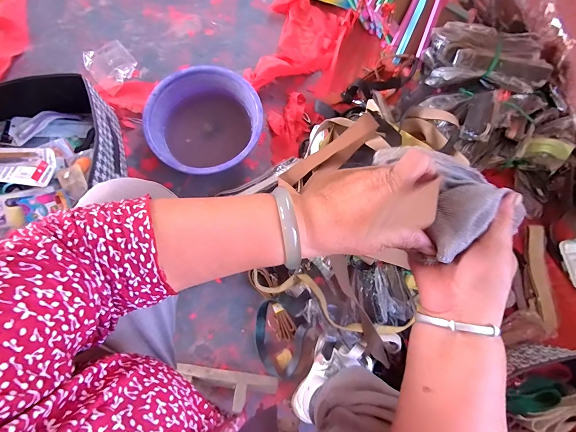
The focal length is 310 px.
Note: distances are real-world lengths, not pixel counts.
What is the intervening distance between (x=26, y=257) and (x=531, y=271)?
1047 mm

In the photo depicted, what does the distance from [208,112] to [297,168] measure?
32.6 cm

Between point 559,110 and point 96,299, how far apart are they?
44.65 inches

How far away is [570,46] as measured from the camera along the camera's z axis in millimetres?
844

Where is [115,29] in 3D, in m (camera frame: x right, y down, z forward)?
(-0.541, -0.583, 0.925)

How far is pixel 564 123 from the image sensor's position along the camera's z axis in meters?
0.820

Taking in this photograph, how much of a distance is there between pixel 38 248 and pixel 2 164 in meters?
0.759

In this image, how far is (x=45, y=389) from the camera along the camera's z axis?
7.26 inches

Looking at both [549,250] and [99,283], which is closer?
[99,283]

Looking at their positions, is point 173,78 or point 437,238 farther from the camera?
point 173,78

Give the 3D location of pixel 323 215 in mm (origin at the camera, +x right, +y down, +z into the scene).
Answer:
(29, -1, 264)

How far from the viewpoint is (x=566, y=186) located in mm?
833

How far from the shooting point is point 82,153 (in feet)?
2.534

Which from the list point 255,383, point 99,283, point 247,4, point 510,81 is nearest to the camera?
point 99,283

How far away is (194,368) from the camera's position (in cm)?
71.8

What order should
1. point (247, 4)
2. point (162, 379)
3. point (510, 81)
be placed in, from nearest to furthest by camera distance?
point (162, 379) < point (510, 81) < point (247, 4)

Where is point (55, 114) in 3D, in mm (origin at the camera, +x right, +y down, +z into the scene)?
(-595, -261, 757)

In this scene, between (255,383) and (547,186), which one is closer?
(255,383)

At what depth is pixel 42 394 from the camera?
0.597 ft

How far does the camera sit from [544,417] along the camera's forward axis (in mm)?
696

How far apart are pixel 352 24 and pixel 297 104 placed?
328mm

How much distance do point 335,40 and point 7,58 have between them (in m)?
1.004

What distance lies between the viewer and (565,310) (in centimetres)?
85.3
